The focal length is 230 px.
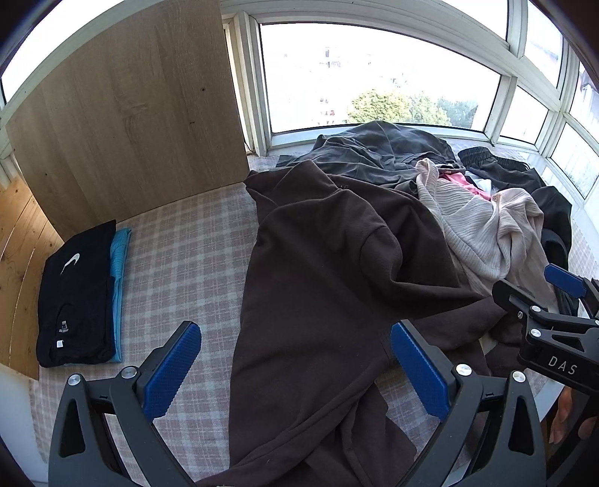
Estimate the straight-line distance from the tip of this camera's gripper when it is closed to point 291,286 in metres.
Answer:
0.146

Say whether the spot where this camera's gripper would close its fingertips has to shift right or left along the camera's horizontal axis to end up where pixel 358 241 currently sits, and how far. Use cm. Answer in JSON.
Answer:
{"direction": "right", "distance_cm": 6.6}

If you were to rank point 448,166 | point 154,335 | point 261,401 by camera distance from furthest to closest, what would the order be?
point 448,166 → point 154,335 → point 261,401

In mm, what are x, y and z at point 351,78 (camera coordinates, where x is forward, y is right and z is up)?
(424, 129, 413)

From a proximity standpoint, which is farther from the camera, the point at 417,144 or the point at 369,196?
the point at 417,144

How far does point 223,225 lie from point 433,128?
0.687 meters

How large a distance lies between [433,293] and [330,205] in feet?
0.525

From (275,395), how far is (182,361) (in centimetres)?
16.8

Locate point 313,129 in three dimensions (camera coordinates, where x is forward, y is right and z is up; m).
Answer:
(0.510, 0.042, 0.301)

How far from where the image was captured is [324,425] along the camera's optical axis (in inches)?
7.24

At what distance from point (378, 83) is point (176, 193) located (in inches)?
21.40

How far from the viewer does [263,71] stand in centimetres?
36.2

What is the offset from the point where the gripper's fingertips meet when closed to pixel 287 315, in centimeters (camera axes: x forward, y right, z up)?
(12.8, -1.1, -3.8)

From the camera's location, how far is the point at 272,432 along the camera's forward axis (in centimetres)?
19.6

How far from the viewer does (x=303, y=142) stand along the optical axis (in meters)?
0.480

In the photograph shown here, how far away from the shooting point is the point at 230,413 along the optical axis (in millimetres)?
211

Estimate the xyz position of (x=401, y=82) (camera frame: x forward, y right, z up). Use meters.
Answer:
(0.448, 0.279, 0.453)

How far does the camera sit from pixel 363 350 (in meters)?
0.224

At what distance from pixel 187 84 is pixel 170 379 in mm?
352

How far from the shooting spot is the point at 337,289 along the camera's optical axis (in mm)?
256

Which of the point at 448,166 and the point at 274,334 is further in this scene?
the point at 448,166

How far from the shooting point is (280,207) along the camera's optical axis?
0.961 feet

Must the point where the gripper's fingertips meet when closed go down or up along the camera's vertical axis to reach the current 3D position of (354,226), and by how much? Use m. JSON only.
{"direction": "up", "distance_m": 0.064}

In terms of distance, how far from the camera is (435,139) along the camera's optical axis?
1.630 ft

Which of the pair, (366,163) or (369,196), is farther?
(366,163)

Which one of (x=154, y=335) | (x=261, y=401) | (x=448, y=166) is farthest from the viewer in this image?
(x=448, y=166)

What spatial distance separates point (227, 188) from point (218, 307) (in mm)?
239
